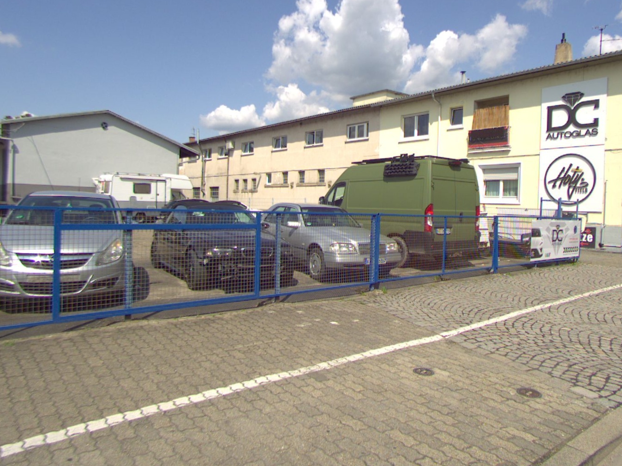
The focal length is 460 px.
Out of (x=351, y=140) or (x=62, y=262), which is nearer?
(x=62, y=262)

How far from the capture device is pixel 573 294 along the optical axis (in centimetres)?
789

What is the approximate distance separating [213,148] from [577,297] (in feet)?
127

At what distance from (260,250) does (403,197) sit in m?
4.68

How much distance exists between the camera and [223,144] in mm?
41261

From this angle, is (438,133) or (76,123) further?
(76,123)

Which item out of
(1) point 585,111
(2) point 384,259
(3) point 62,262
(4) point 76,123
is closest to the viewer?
(3) point 62,262

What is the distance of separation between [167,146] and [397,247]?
29131mm

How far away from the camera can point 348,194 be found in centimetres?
1214

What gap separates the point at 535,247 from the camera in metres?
11.2

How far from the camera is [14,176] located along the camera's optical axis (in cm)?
2880

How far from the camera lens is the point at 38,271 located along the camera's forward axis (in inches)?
209

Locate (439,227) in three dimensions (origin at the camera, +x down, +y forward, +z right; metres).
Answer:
(-0.11, 8.76, 2.49)

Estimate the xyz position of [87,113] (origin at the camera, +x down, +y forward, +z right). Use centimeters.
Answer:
(-772, 3074, -1482)

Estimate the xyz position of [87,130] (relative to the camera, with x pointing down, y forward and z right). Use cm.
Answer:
(-665, 3114, -1504)

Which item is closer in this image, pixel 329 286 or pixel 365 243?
pixel 329 286

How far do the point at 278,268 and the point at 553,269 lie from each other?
24.5 feet

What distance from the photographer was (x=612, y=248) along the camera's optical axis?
17.1m

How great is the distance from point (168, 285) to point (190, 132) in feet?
172

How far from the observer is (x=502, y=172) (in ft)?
67.9

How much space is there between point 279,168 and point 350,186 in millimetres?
22773

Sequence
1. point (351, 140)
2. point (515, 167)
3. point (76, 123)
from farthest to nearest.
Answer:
point (76, 123) > point (351, 140) > point (515, 167)

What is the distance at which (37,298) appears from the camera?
214 inches
